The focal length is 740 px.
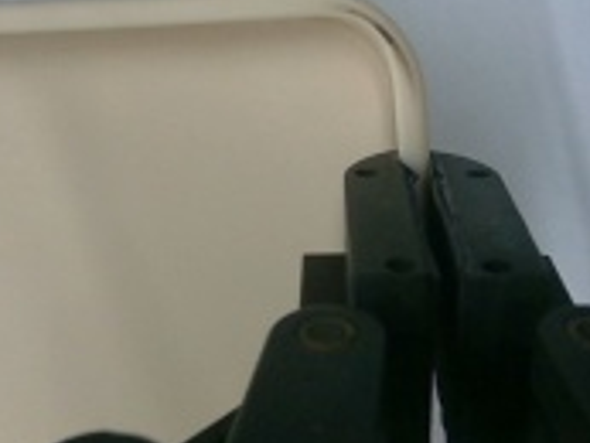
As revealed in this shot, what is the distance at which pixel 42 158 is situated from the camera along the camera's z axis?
11.9 cm

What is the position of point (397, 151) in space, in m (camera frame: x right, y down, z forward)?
(0.015, -0.010, 0.109)

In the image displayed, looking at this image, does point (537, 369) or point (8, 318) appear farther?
point (8, 318)

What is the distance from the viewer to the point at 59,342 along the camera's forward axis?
12.9 centimetres

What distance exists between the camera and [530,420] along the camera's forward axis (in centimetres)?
7.5

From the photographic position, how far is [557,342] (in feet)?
0.221

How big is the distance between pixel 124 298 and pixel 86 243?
0.011 m

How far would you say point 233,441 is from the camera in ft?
0.192

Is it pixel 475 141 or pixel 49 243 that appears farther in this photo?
pixel 475 141

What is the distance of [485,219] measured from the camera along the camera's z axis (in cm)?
8.6

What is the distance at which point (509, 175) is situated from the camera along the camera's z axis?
0.146 m

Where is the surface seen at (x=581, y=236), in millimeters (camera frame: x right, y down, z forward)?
(56, 3, 142)

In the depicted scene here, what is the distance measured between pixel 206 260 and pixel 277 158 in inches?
0.81

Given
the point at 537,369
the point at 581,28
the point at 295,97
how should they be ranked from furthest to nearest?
the point at 581,28 → the point at 295,97 → the point at 537,369

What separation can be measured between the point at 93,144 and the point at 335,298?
0.051 metres

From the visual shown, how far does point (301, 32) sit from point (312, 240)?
32 mm

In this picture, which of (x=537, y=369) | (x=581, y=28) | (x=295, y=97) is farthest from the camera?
(x=581, y=28)

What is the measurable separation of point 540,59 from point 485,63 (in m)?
0.011

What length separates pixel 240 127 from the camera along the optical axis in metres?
0.113

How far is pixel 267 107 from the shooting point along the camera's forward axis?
112 millimetres

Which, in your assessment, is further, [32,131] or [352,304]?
[32,131]

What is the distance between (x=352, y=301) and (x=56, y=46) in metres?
0.062

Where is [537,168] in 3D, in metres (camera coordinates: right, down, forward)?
(0.048, -0.010, 0.143)
